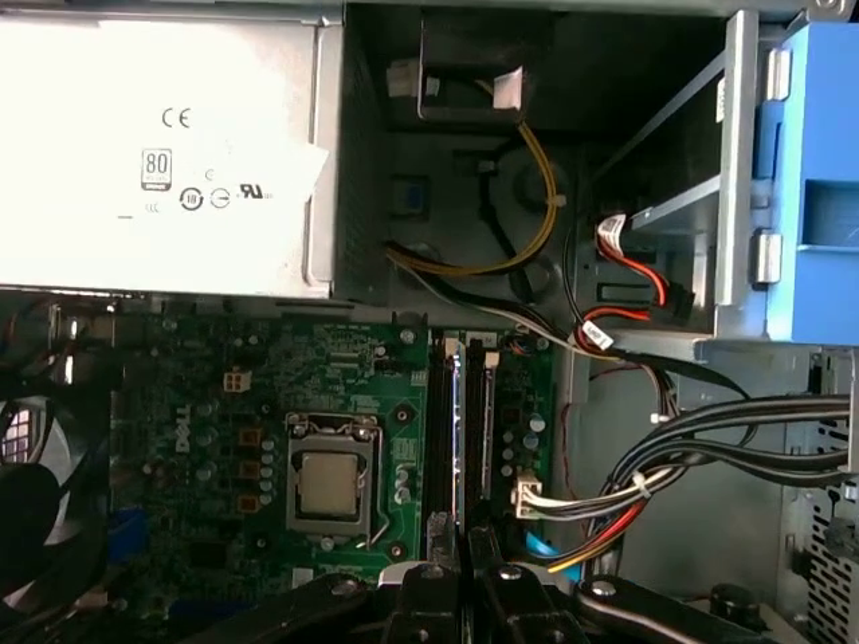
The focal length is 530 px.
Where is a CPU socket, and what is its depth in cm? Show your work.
Pixel: (332, 455)
Edge pixels: (329, 535), (333, 414)
Size in the image = sqrt((333 - 329)^2 + (535 - 414)^2) = 121 px
Actual size ≈ 6.6 cm
Depth = focal length * actual size / size in the image = 530 * 6.6 / 121 = 28.9 cm
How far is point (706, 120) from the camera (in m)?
0.16
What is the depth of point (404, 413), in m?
0.29
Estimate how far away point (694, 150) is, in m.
0.17
